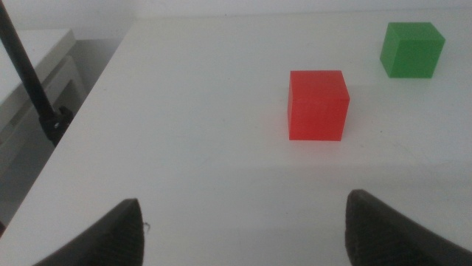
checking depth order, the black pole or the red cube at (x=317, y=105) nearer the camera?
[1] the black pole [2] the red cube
[2] the red cube
